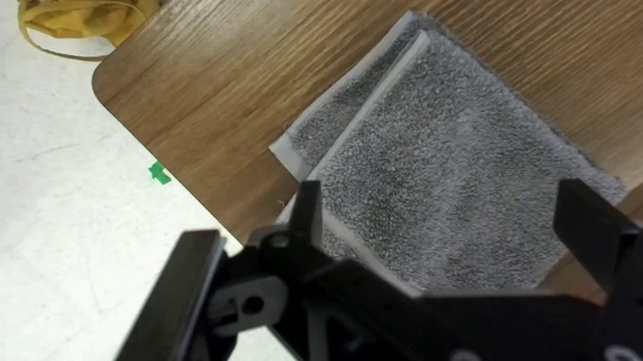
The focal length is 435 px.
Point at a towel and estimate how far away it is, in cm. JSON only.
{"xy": [450, 141], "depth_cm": 24.0}
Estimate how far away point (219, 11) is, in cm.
25.2
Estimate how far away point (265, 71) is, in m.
0.26
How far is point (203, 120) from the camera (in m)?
0.27
